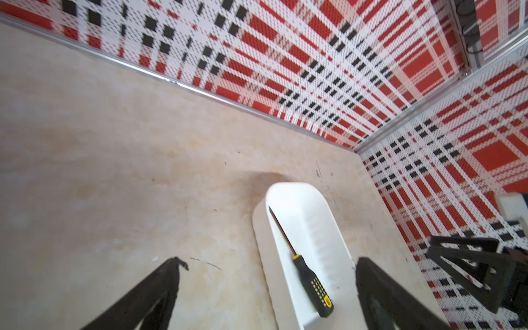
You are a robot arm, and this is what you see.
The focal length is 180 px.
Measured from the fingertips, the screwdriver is 26.9 cm away.
